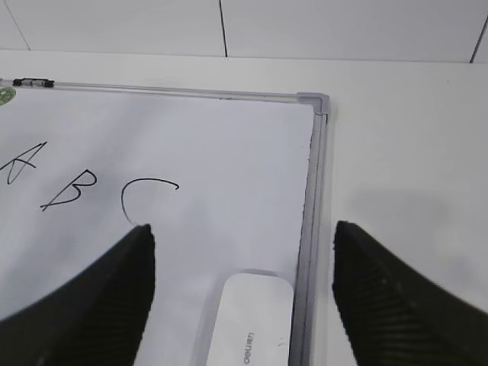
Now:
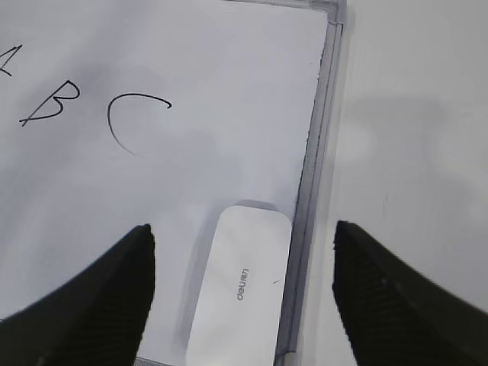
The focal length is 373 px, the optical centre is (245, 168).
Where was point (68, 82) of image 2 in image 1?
[86, 171]
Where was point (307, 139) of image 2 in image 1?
[303, 212]
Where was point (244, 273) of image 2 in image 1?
[250, 337]
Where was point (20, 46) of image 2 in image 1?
[45, 142]
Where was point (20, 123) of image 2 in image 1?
[41, 208]
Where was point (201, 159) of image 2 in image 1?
[206, 233]
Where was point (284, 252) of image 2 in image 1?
[287, 314]
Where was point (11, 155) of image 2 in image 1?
[31, 237]
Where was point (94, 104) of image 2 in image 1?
[109, 189]
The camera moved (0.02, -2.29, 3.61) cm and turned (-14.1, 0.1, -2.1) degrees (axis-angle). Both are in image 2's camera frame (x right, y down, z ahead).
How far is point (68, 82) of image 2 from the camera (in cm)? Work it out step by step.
Match in image 1: (86, 171)
Lens distortion: small
Corrected for the turn = (86, 171) rotated by (14.1, -0.1, 2.1) degrees = (82, 71)
Shift in x = 82 - 68 = 14 px
Pixels from centre = 82 - 245 = -163 px
Depth = (focal length · move right - pixels from centre · move ahead) / shift = (373 · 0.02 - (-163) · 3.61) / 14 = (7.46 - (-588.43)) / 14 = 595.89 / 14 = 42.6 cm
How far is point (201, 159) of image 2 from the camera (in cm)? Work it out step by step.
Match in image 1: (206, 233)
Lens distortion: small
Corrected for the turn = (206, 233) rotated by (14.1, -0.1, 2.1) degrees = (205, 139)
Shift in y = 139 - 159 = -20 px
Pixels from centre = 139 - 168 = -29 px
Depth = (focal length · move down - pixels from centre · move ahead) / shift = (373 · (-2.29) - (-29) · 3.61) / (-20) = (-854.17 - (-104.69)) / (-20) = -749.48 / (-20) = 37.5 cm
